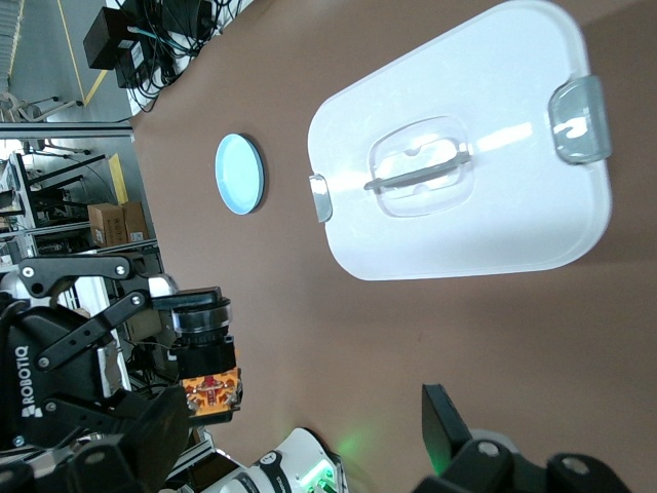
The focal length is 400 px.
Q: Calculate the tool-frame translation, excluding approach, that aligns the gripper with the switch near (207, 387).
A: left: 6.3cm; down: 3.3cm
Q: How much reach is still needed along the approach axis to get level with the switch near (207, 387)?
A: 7.3cm
